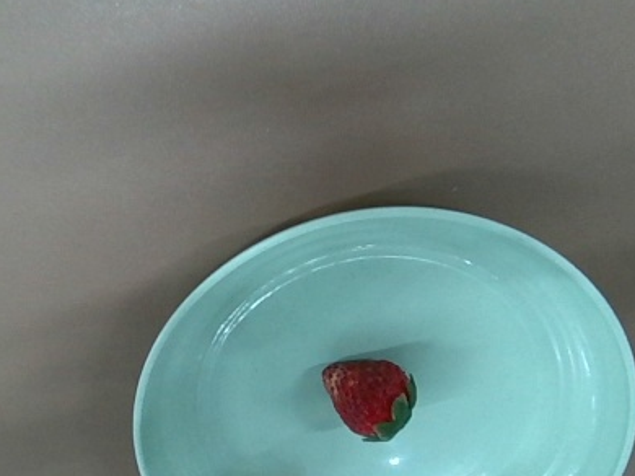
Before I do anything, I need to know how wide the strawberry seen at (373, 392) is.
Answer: approximately 3.2 cm
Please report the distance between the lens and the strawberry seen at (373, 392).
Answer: approximately 23.9 cm
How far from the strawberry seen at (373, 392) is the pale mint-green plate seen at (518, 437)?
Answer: approximately 8.0 cm
